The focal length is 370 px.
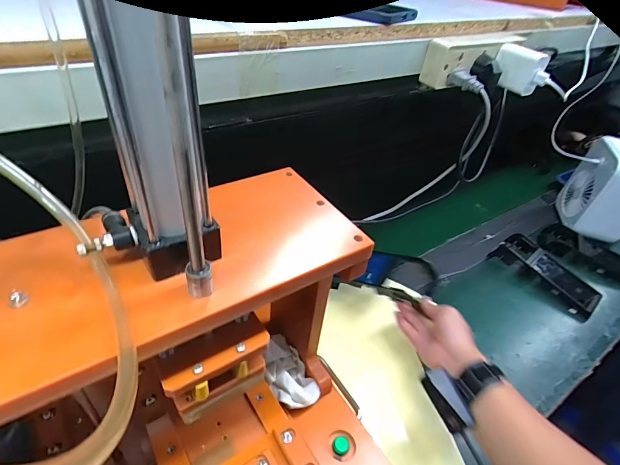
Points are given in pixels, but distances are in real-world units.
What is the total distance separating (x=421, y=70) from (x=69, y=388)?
0.473m

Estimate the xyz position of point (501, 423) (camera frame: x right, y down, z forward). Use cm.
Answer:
(21.5, 21.5, 41.3)

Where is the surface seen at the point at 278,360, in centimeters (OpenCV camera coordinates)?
(-3.6, 14.7, 42.1)

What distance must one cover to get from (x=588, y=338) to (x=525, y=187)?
0.687 m

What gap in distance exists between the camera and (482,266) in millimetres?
773

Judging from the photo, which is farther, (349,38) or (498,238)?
(498,238)

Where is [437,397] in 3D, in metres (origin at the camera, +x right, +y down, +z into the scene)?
(0.153, 0.198, 0.439)

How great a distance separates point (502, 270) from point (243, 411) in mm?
639

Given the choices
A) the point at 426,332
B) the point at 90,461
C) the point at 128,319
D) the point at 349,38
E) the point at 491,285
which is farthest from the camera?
the point at 491,285

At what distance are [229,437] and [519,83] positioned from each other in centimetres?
53.8

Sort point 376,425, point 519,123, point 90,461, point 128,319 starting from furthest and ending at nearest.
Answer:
point 519,123
point 376,425
point 128,319
point 90,461

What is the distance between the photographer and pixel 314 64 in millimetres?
373

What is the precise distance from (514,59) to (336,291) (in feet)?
1.534

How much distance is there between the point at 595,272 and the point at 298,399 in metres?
0.795

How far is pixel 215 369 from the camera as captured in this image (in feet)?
0.790

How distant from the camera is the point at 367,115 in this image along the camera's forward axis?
65.13 inches

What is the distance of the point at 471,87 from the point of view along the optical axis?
0.441 meters

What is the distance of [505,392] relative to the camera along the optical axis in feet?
1.409

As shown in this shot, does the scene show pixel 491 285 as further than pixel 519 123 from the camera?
No

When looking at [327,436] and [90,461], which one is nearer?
[90,461]

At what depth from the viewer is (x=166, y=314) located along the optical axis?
0.683 feet

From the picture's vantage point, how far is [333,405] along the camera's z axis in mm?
416

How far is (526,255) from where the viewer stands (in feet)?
2.715
